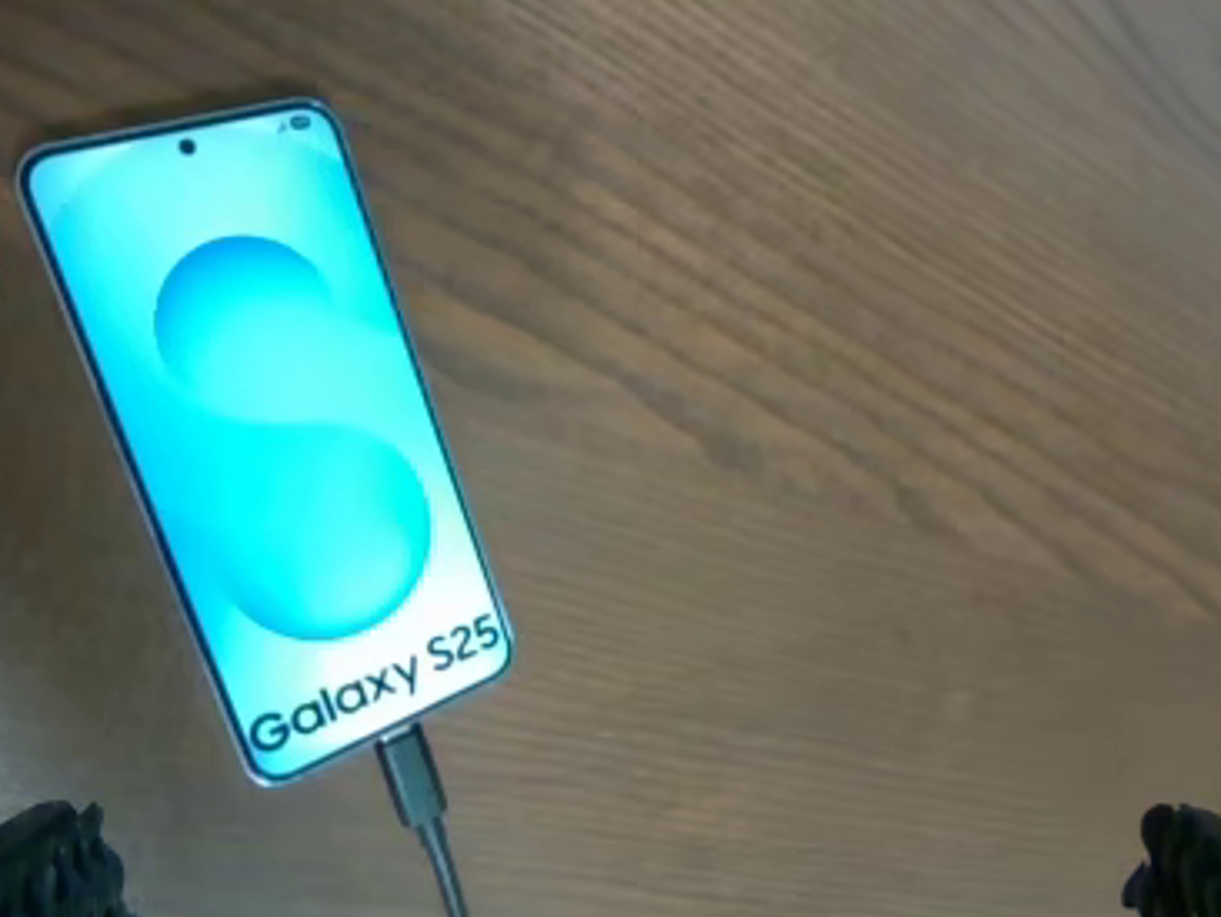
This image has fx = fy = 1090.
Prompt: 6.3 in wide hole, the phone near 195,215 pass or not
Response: Yep

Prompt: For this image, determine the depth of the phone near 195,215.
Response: 235 mm

